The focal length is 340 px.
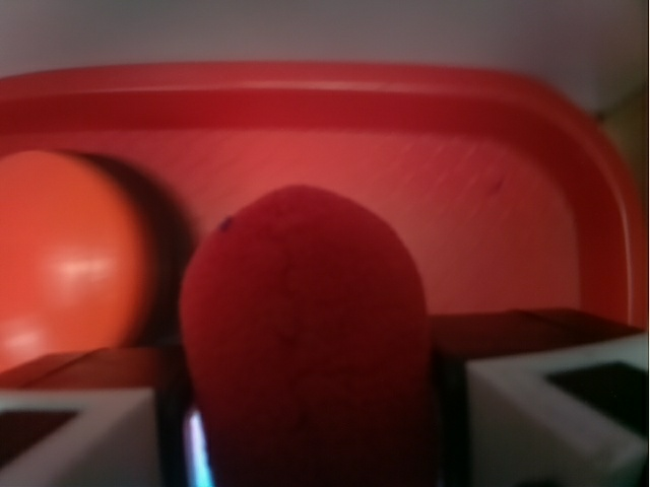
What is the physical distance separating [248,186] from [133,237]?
1.92 inches

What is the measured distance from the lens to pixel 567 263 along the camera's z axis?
13.4cm

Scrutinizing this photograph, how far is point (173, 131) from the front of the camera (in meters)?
0.136

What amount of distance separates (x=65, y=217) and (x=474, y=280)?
0.148 m

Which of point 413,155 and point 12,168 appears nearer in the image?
point 12,168

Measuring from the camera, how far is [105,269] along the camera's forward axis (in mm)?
99

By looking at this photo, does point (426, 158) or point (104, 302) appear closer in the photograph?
point (104, 302)

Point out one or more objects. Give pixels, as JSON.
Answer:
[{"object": "toy", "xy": [305, 335]}]

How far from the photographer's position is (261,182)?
0.134m

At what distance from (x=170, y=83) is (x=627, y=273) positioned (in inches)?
7.41

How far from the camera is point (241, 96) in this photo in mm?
125

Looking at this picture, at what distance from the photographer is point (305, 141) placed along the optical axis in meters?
0.136

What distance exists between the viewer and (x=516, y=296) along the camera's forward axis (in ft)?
0.439

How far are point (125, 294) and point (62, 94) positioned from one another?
3.46 inches

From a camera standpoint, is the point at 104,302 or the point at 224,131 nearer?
the point at 104,302

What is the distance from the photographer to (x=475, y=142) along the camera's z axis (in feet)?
0.454

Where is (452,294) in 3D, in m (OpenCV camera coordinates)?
(0.058, 0.019, 0.134)

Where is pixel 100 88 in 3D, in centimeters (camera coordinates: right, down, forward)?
(-8.0, -6.1, 12.2)
